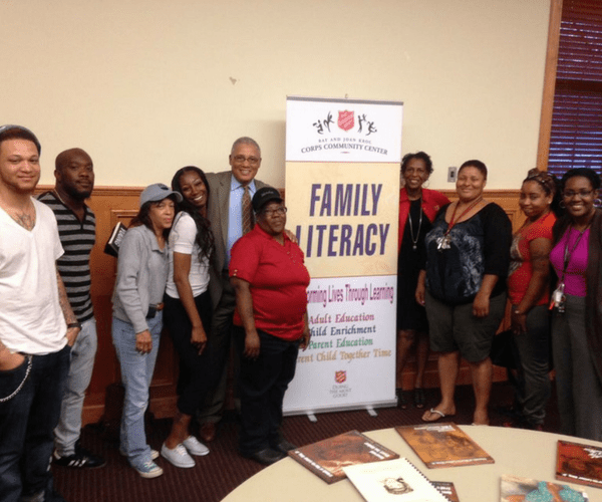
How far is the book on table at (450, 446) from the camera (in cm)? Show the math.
Endpoints: (395, 428), (494, 461)
Real size ≈ 30.5 cm
Size in pixels = √((494 - 395)² + (461 - 428)²) = 104 px
Focal length ≈ 530 px
Depth = focal length · real size / size in pixels = 530 · 30.5 / 104 = 155.4 cm
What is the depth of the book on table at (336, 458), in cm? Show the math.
Endpoints: (288, 452), (399, 456)
Real size ≈ 30.9 cm
Size in pixels = √((399 - 288)² + (456 - 452)²) = 111 px
Depth = focal length · real size / size in pixels = 530 · 30.9 / 111 = 147.5 cm
